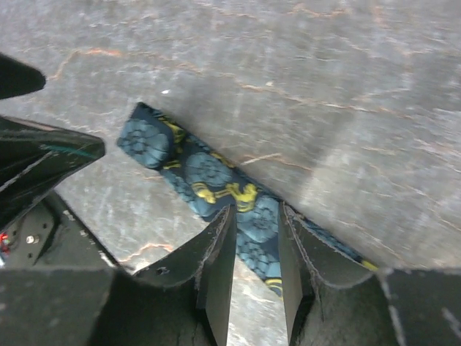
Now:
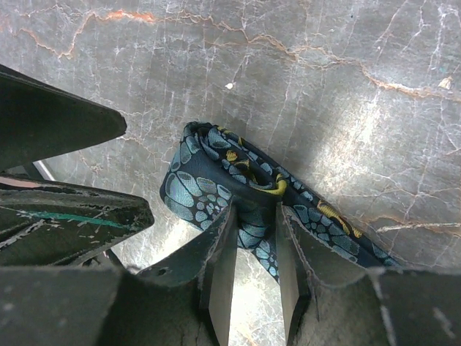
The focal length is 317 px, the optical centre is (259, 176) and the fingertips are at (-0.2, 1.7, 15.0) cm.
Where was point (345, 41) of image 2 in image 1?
[226, 64]
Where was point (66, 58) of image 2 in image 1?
[53, 79]
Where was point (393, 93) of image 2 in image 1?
[248, 89]
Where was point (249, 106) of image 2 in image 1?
[176, 103]
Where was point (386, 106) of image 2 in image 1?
[245, 96]
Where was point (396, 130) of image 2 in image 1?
[249, 109]
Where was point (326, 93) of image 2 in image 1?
[216, 92]
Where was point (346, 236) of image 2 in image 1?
[224, 166]
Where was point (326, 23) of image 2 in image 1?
[217, 56]
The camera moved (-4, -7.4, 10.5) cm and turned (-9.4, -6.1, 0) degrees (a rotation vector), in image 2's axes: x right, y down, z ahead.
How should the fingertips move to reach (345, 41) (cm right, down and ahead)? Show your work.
In image 1: (226, 64)
Lens distortion: small
Without the rotation = (226, 64) rotated by (9.4, 6.1, 0) degrees = (259, 2)
Parallax in x = 259 - 345 = -86 px
Pixels from centre = 259 - 259 = 0 px
Depth = (focal length · move right - pixels from centre · move ahead) / parallax = (317 · (-4) - 0 · 10.5) / (-86) = (-1268 - 0) / (-86) = -1268 / (-86) = 14.7 cm
Right of the camera = (x - centre x) · depth / focal length = (345 - 259) · 14.7 / 317 = 4.0 cm
Down from the camera = (y - centre y) · depth / focal length = (41 - 176) · 14.7 / 317 = -6.3 cm
From the fingertips = (right, down, depth) - fingertips = (4.0, -6.3, 14.7) - (-0.2, 1.7, 15.0) = (4.2, -8.0, -0.3) cm
Would closing now pinch that exact spot? no
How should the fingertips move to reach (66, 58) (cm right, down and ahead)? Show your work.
In image 1: (53, 79)
Lens distortion: small
Without the rotation = (53, 79) rotated by (9.4, 6.1, 0) degrees = (87, 27)
Parallax in y = 27 - 58 = -31 px
Pixels from centre = 27 - 176 = -149 px
Depth = (focal length · move down - pixels from centre · move ahead) / parallax = (317 · (-7.4) - (-149) · 10.5) / (-31) = (-2345.8 - (-1564.5)) / (-31) = -781.3 / (-31) = 25.2 cm
Right of the camera ≈ -15.5 cm
Down from the camera ≈ -9.5 cm
From the fingertips = (right, down, depth) - fingertips = (-15.5, -9.5, 25.2) - (-0.2, 1.7, 15.0) = (-15.3, -11.2, 10.2) cm
Would closing now pinch that exact spot? no
